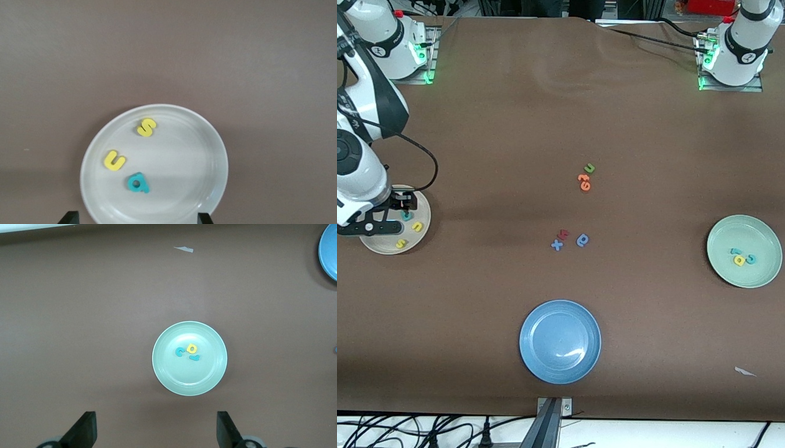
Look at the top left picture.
The lateral offset of the beige plate seen at 211,189 from the gripper fingertips is 0.10 m to the right.
The remaining forward travel before the fingers are even with the beige plate seen at 211,189 is 0.16 m.
